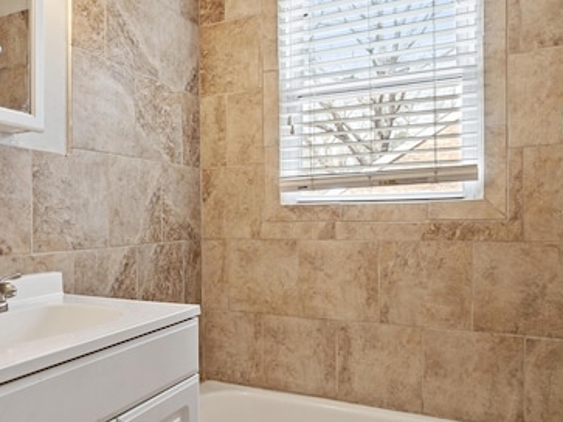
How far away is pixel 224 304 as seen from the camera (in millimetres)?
2200

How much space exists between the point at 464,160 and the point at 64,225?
1.41 meters

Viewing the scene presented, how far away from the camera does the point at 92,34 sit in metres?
1.59

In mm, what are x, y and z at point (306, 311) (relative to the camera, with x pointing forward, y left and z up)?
(2061, -93, -415)

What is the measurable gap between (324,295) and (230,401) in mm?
600

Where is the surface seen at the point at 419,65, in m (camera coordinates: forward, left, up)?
(1.93, -0.51, 0.55)

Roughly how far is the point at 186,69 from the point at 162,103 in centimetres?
27

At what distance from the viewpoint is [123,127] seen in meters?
1.74

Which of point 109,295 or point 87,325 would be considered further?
point 109,295

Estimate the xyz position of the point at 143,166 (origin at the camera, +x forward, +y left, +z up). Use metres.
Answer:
(1.84, 0.54, 0.17)

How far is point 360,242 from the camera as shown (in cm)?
198

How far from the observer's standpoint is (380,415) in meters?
1.90

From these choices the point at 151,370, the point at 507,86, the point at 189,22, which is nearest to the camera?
the point at 151,370

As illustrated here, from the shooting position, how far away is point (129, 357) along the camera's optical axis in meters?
0.97

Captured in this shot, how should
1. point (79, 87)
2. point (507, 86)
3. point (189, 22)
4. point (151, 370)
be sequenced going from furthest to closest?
point (189, 22)
point (507, 86)
point (79, 87)
point (151, 370)

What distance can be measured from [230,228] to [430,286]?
846 mm

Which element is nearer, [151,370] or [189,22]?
[151,370]

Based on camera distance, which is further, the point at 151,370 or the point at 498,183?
the point at 498,183

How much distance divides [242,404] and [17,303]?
1.13 m

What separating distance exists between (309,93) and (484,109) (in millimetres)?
654

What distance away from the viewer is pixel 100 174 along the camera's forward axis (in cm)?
162

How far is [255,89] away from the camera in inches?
84.2

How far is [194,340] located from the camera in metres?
1.22
